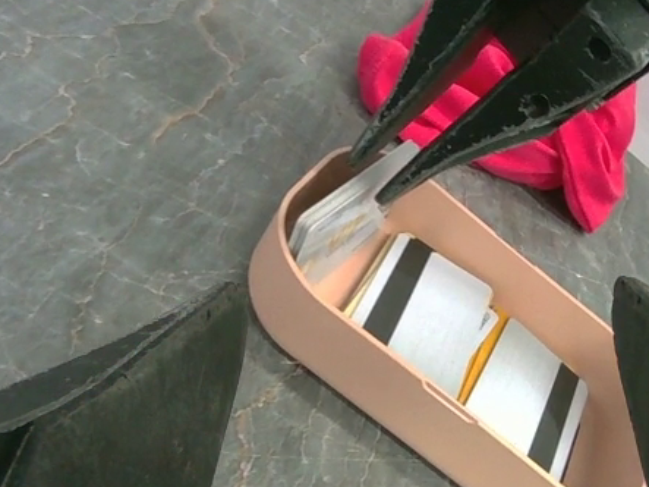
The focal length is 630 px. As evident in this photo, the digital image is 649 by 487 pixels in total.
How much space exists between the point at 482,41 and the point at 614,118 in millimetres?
206

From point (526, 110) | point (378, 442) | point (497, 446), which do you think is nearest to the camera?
point (526, 110)

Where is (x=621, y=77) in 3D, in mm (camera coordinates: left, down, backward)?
(-79, -44, -157)

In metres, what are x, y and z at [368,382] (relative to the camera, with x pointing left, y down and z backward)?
(-0.017, 0.052, -0.241)

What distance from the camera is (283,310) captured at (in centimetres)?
24.1

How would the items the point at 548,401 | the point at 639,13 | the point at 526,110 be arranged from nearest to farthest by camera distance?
the point at 639,13 → the point at 526,110 → the point at 548,401

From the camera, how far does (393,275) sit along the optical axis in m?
0.289

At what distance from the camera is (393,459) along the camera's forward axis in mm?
255

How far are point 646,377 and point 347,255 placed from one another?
186mm

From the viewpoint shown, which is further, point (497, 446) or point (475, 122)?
point (497, 446)

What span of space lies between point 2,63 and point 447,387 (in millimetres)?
228

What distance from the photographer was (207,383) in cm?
12.8

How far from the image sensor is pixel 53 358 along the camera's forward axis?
0.224 meters

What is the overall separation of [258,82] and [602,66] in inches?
8.89

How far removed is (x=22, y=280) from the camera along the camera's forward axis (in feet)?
0.771

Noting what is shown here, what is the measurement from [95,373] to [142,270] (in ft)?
0.533

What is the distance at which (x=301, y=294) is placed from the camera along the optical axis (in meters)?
0.231

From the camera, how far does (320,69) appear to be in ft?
1.261

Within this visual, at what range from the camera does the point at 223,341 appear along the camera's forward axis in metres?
0.137

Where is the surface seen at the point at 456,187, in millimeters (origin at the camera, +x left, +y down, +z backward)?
(-81, -34, -380)

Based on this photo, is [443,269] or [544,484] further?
[443,269]

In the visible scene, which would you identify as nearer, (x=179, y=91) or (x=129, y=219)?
(x=129, y=219)

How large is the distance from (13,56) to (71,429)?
0.249 metres
